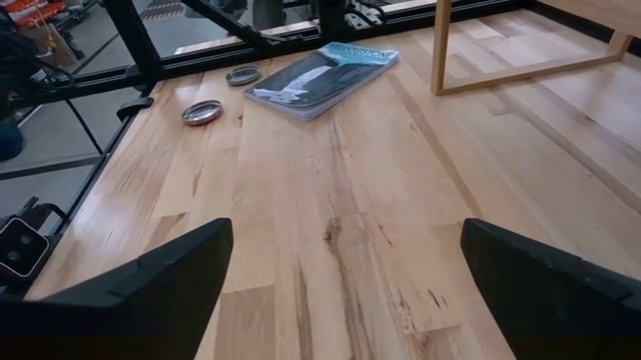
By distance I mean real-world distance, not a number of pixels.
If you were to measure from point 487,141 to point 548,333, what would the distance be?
315mm

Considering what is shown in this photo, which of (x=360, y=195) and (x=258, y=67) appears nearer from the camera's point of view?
(x=360, y=195)

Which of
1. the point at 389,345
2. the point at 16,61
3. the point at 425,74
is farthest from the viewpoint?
the point at 16,61

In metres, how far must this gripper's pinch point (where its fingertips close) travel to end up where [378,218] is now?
0.191

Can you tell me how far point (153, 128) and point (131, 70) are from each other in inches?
9.28

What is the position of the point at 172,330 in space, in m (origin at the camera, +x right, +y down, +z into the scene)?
(-0.032, 0.033, 0.071)

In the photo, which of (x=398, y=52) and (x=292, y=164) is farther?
(x=398, y=52)

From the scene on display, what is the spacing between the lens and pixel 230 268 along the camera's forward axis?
0.279 meters

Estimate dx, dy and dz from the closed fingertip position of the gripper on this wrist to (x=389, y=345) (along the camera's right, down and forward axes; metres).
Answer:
(0.035, 0.091, 0.105)

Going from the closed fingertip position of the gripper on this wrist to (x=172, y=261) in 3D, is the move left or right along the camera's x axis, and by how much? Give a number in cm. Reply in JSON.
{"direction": "left", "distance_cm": 4.3}

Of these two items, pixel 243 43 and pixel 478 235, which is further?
pixel 243 43

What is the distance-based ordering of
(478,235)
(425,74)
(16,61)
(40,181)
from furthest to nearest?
1. (40,181)
2. (16,61)
3. (425,74)
4. (478,235)

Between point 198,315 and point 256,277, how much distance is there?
0.192 meters

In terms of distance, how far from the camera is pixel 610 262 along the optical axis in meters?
0.234

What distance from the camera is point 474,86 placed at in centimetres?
42.9

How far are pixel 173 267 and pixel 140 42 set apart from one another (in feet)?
2.141

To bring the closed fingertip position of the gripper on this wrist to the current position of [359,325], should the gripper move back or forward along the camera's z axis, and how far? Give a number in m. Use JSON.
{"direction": "forward", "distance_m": 0.118}

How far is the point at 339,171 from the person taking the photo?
1.153 feet

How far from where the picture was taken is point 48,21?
3.408 metres

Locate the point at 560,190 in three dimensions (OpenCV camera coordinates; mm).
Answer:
(213, 10, 287)

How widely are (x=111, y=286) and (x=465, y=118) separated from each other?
0.398 m

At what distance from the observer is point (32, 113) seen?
8.497 ft

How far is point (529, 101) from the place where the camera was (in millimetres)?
392

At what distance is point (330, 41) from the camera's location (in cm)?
62.4

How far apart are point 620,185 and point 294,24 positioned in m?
0.658

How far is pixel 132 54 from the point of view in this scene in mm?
599

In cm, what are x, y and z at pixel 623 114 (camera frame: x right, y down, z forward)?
(32.7, -7.0, 34.9)
